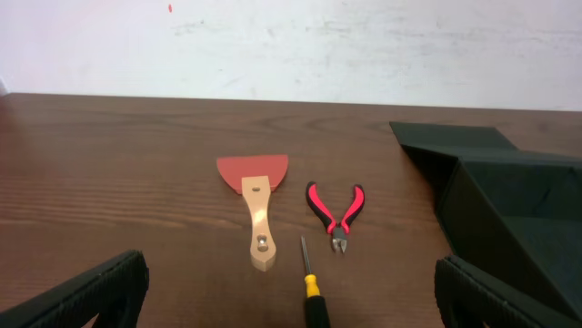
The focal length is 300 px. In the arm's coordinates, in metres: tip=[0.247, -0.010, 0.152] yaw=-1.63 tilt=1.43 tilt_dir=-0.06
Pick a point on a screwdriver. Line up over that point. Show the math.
Screwdriver: pixel (316, 309)
Where the gripper would land: below the image
Gap right in the image ~ 0.025 m
Gap up in the image ~ 0.073 m
Image right, in the arm's axes = (cos(yaw), sin(yaw)) = (cos(-1.63), sin(-1.63)) = (-0.059, -0.998)
Image up, in the arm's axes = (-sin(yaw), cos(yaw)) = (0.998, -0.059)
Move = gap right * image right + gap up * image up = 0.025 * (-0.059, -0.998) + 0.073 * (0.998, -0.059) = (0.071, -0.029) m
Target = tip + move = (0.247, -0.010) + (0.071, -0.029) = (0.318, -0.039) m
Distance to move = sqrt(0.071**2 + (-0.029)**2) = 0.077 m
Already lined up (within 0.02 m)? 0.077 >= 0.02, so no
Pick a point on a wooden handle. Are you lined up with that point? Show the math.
Wooden handle: pixel (255, 183)
Where the gripper would land: below the image
Gap right in the image ~ -0.041 m
Gap up in the image ~ 0.230 m
Image right, in the arm's axes = (cos(yaw), sin(yaw)) = (cos(-1.63), sin(-1.63)) = (-0.059, -0.998)
Image up, in the arm's axes = (-sin(yaw), cos(yaw)) = (0.998, -0.059)
Move = gap right * image right + gap up * image up = -0.041 * (-0.059, -0.998) + 0.230 * (0.998, -0.059) = (0.232, 0.027) m
Target = tip + move = (0.247, -0.010) + (0.232, 0.027) = (0.479, 0.017) m
Distance to move = sqrt(0.232**2 + 0.027**2) = 0.234 m
Lined up (within 0.02 m)? 0.234 >= 0.02, so no
